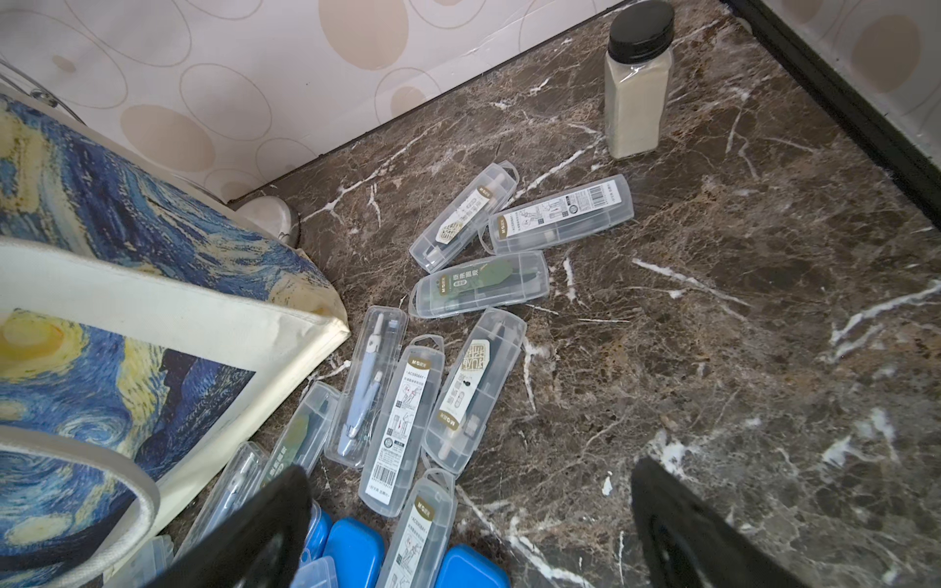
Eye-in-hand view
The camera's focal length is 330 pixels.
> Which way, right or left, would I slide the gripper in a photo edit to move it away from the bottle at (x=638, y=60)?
left
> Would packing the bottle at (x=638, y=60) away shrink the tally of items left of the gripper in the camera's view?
no
